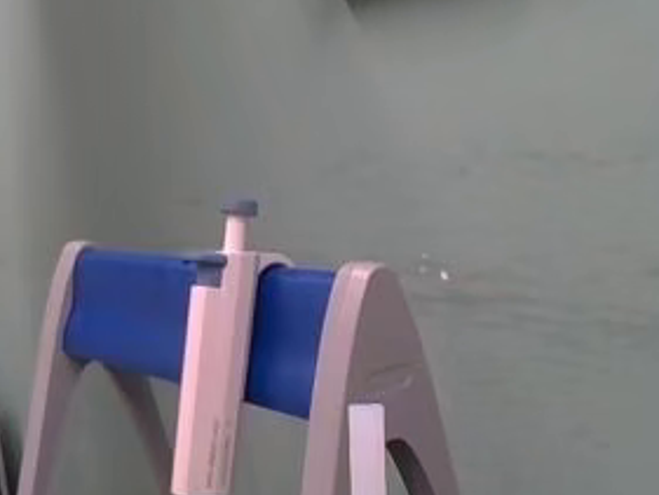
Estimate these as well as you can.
Need depth of point 538,34 from the camera. Tell me briefly.
About 0.752 metres from the camera.
What's the front-to-back distance from point 125,362 to point 510,5, relative to the camera? Answer in a sentence.
Point 510,5 is farther by 0.217 metres.
Tell me how far into the scene point 458,475 sits, measured from the camera. Answer in a sentence.
It's roughly 0.877 metres from the lens.
If I'm looking through this camera, how far away is point 48,324? Tell me briefly.
Roughly 0.611 metres.
How far back from the lens is point 552,275? Tell me briefly.
About 0.772 metres from the camera.
What distance is point 31,29 from the camera at? Answer in a sentence.
I'd say 1.384 metres.
Please give distance of point 48,324 from point 31,29. Tell me briefly.
~0.899 metres
